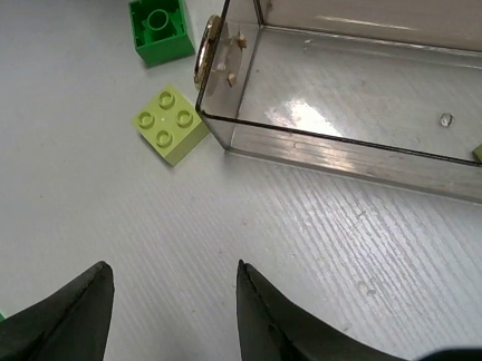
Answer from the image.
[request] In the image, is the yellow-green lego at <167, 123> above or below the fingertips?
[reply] above
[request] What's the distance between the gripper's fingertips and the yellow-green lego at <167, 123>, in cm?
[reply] ~12 cm
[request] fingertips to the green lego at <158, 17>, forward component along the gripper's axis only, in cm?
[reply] ~18 cm
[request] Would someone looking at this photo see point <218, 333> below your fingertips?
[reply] yes
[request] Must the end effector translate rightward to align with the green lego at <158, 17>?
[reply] no
